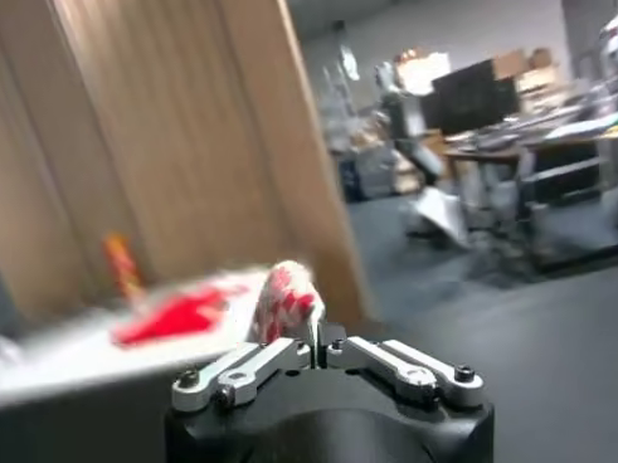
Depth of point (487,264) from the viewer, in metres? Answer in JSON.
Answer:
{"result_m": 2.784}
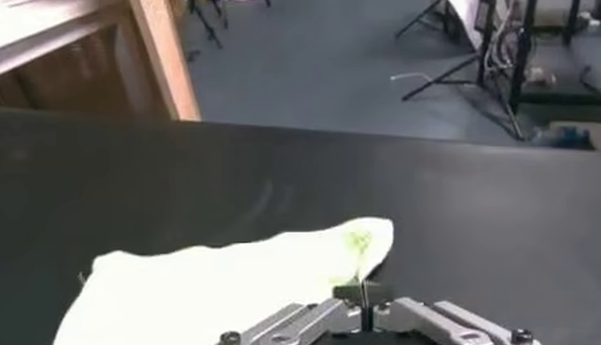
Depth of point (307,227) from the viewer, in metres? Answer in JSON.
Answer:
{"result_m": 0.269}
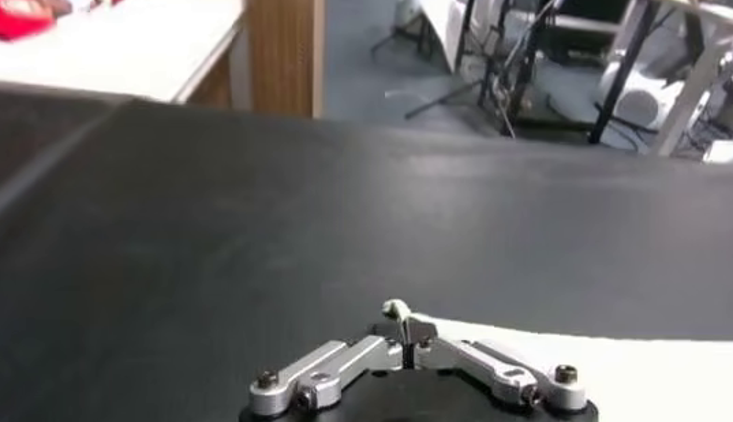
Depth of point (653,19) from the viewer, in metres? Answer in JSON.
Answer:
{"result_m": 1.920}
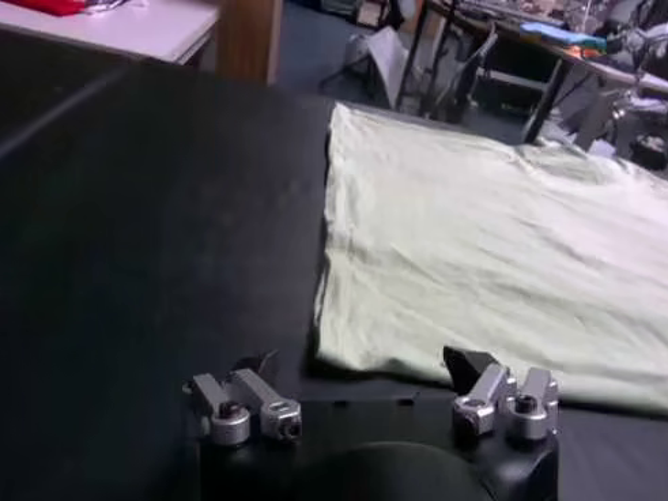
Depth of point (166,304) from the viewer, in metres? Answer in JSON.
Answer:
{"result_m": 0.272}
